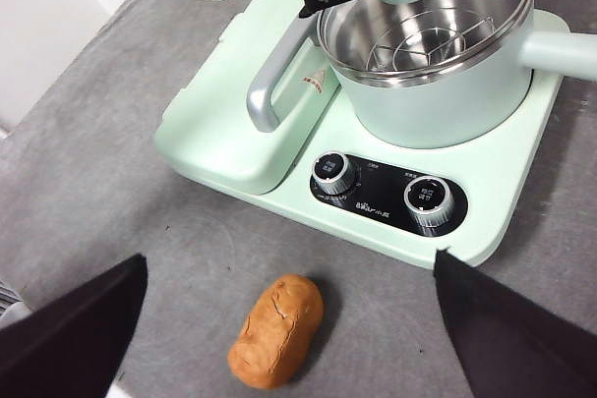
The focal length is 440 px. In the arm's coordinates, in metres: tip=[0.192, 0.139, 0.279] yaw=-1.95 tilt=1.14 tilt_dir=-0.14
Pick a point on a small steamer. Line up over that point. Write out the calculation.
Small steamer: at (430, 107)
Going straight down, the gripper lands: below the picture
Gap right in the picture ≈ 0.041 m
Gap up in the picture ≈ 0.182 m
Picture right, in the arm's axes = (cos(yaw), sin(yaw)) = (cos(-1.95), sin(-1.95)) = (-0.370, -0.929)
Picture up, in the arm's axes = (-sin(yaw), cos(yaw)) = (0.929, -0.370)
Move = gap right · picture right + gap up · picture up = 0.041 · (-0.370, -0.929) + 0.182 · (0.929, -0.370) = (0.154, -0.105) m
Goal = tip + move = (0.192, 0.139) + (0.154, -0.105) = (0.346, 0.034) m
Distance to move = √(0.154² + (-0.105)²) = 0.186 m
Already lined up (within 0.02 m)? 0.186 ≥ 0.02, so no
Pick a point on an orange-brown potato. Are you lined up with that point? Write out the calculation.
Orange-brown potato: at (274, 329)
Going straight down, the gripper lands: below the picture
Gap right in the picture ≈ -0.115 m
Gap up in the picture ≈ 0.067 m
Picture right, in the arm's axes = (cos(yaw), sin(yaw)) = (cos(-1.95), sin(-1.95)) = (-0.370, -0.929)
Picture up, in the arm's axes = (-sin(yaw), cos(yaw)) = (0.929, -0.370)
Move = gap right · picture right + gap up · picture up = -0.115 · (-0.370, -0.929) + 0.067 · (0.929, -0.370) = (0.105, 0.082) m
Goal = tip + move = (0.192, 0.139) + (0.105, 0.082) = (0.297, 0.221) m
Distance to move = √(0.105² + 0.082²) = 0.133 m
Lined up (within 0.02 m)? 0.133 ≥ 0.02, so no
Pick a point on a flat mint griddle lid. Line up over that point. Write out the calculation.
Flat mint griddle lid: at (234, 123)
Going straight down, the gripper lands: below the picture
Gap right in the picture ≈ -0.138 m
Gap up in the picture ≈ 0.254 m
Picture right, in the arm's axes = (cos(yaw), sin(yaw)) = (cos(-1.95), sin(-1.95)) = (-0.370, -0.929)
Picture up, in the arm's axes = (-sin(yaw), cos(yaw)) = (0.929, -0.370)
Move = gap right · picture right + gap up · picture up = -0.138 · (-0.370, -0.929) + 0.254 · (0.929, -0.370) = (0.287, 0.034) m
Goal = tip + move = (0.192, 0.139) + (0.287, 0.034) = (0.479, 0.173) m
Distance to move = √(0.287² + 0.034²) = 0.289 m
Already lined up (within 0.02 m)? 0.289 ≥ 0.02, so no
